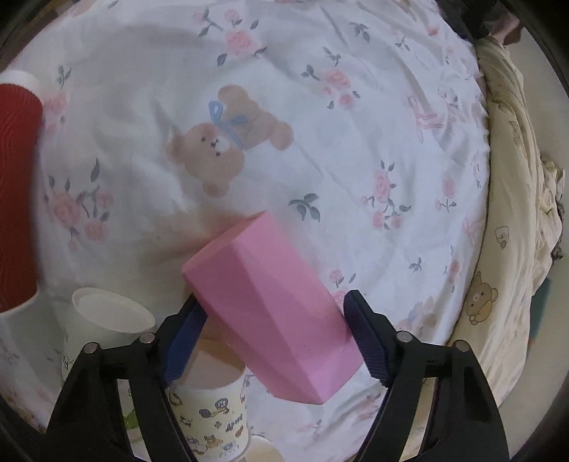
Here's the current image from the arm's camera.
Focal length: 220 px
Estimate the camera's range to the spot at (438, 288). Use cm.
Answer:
The camera is 19.4 cm from the spot at (438, 288).
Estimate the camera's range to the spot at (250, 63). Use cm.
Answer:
The camera is 10.3 cm from the spot at (250, 63).
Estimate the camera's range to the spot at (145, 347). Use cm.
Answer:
The camera is 6.3 cm from the spot at (145, 347).
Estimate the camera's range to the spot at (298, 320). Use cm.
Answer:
The camera is 8.6 cm from the spot at (298, 320).
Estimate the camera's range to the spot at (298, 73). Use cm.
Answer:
The camera is 11.2 cm from the spot at (298, 73).
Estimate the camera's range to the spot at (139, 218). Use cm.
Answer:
The camera is 10.2 cm from the spot at (139, 218).
